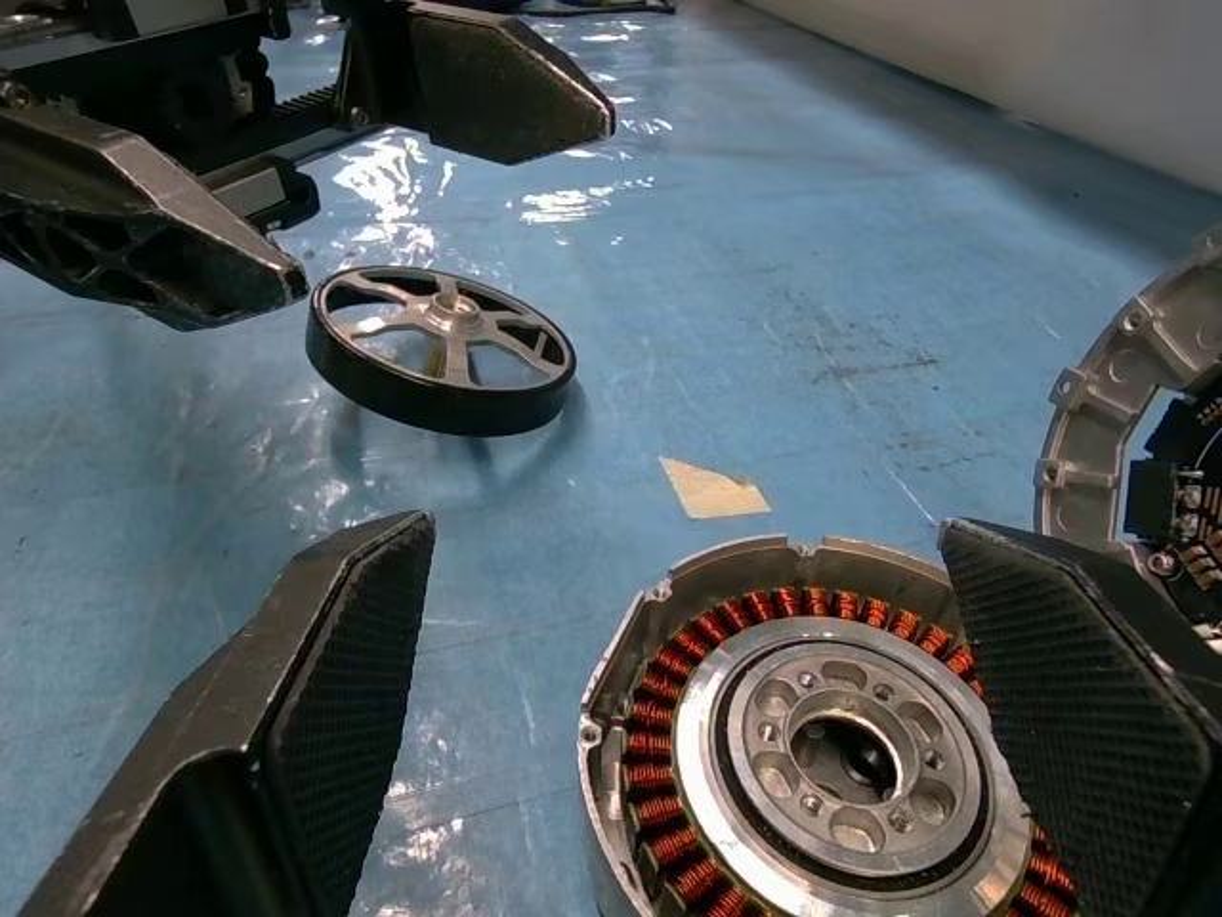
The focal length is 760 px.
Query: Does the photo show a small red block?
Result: nope
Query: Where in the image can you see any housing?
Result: (821,747)
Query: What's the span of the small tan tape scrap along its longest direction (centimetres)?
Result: around 2.9 centimeters
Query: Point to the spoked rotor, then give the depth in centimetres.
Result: (443,348), 22.7 centimeters
